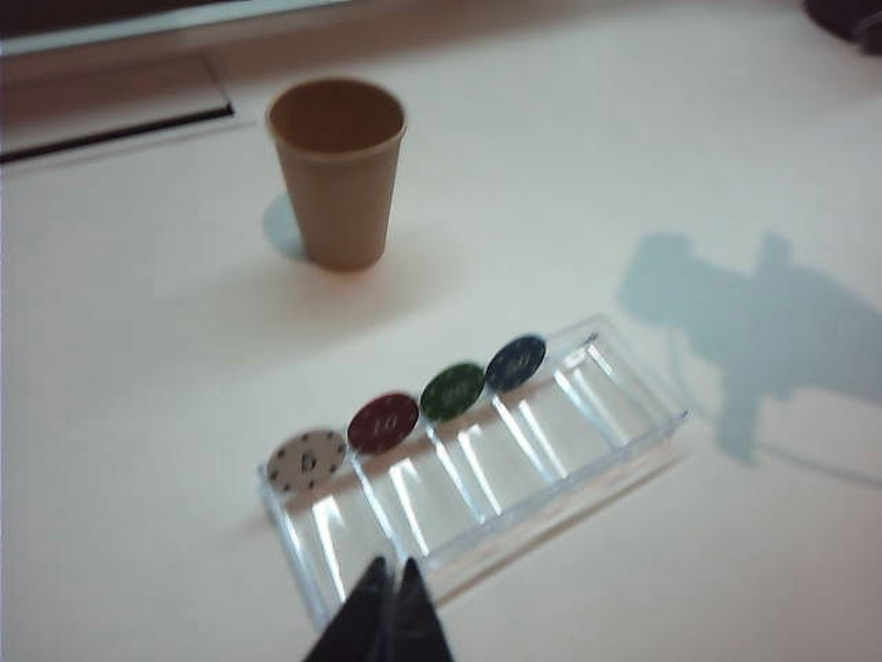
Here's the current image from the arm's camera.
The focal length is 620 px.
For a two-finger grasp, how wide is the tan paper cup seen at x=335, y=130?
about 6.3 cm

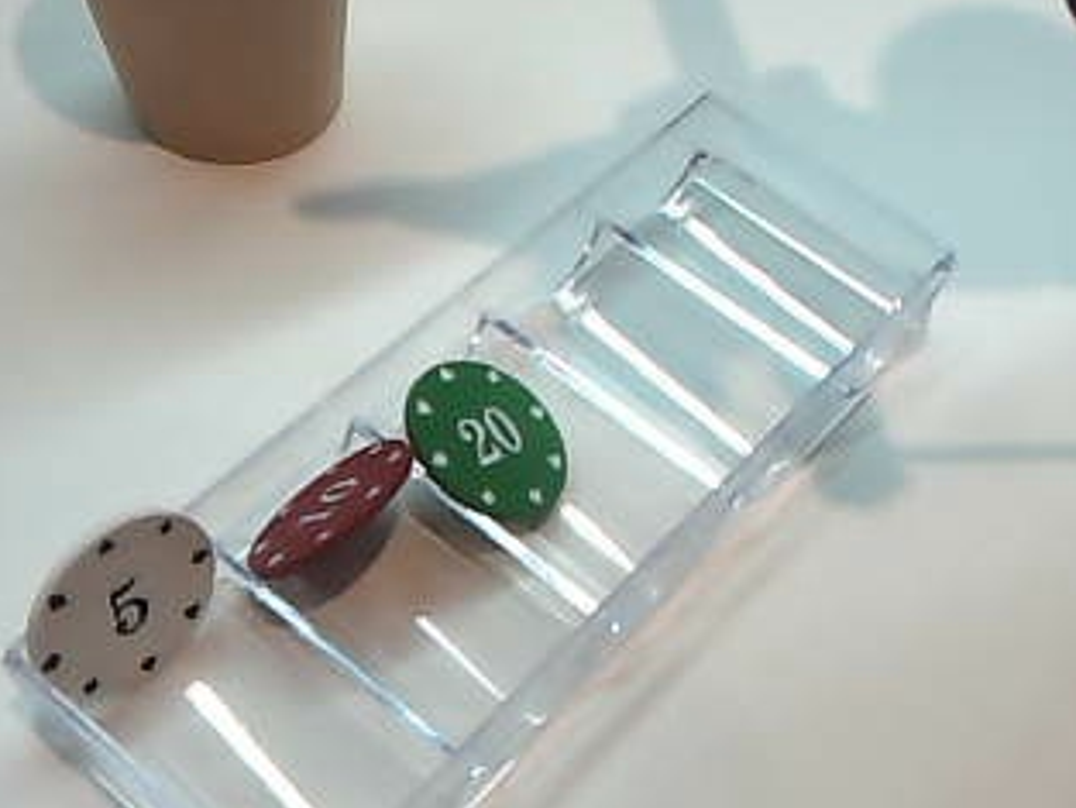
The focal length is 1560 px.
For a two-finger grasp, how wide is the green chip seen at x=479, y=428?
about 3.8 cm

